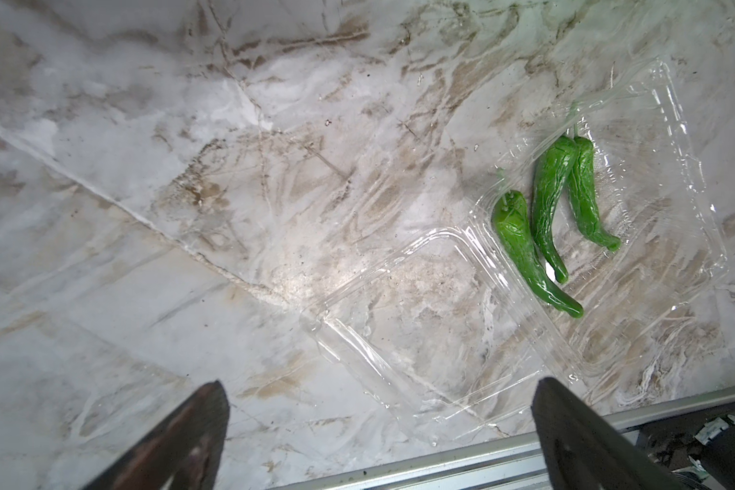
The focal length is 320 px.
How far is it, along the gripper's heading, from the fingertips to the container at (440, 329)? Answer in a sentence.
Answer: The along-axis distance from the fingertips to the container at (440, 329) works out to 13.1 centimetres.
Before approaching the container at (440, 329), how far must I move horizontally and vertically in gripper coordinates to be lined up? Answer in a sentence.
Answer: Aligning the claw with the container at (440, 329) in the end effector's frame takes 4.7 centimetres right and 10.9 centimetres down.
